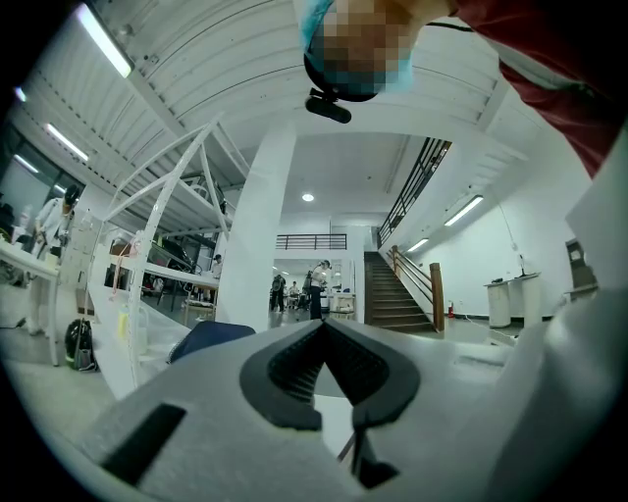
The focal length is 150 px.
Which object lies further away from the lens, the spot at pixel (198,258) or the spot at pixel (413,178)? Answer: the spot at pixel (198,258)
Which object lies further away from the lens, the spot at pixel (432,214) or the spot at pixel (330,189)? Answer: the spot at pixel (330,189)
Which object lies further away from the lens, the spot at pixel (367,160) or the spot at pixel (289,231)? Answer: the spot at pixel (289,231)
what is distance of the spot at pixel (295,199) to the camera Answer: 6.95 meters
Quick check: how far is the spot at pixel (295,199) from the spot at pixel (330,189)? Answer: 1.72 meters
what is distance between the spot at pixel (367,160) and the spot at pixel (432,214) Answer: 3.33 meters
